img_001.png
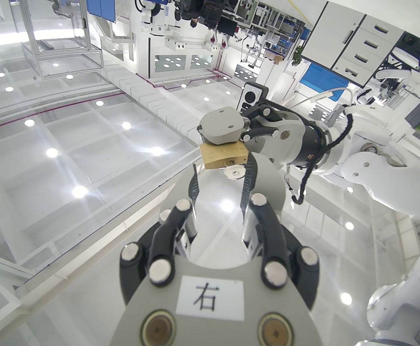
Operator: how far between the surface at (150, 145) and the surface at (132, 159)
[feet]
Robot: 2.3
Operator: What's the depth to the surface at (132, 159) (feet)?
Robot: 14.3
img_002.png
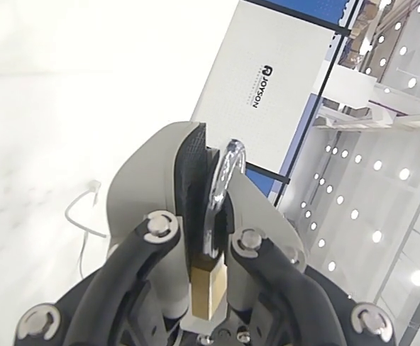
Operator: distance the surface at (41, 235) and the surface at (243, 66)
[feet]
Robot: 9.8
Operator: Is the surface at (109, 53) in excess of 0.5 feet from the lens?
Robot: yes
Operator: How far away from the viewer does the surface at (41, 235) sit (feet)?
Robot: 1.1
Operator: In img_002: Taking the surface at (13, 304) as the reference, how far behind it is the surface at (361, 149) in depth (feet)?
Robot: 26.5
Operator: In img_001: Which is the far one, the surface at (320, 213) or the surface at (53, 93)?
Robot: surface at (53, 93)
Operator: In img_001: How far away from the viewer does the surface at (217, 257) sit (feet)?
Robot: 11.5
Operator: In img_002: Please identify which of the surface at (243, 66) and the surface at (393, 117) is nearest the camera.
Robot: surface at (243, 66)
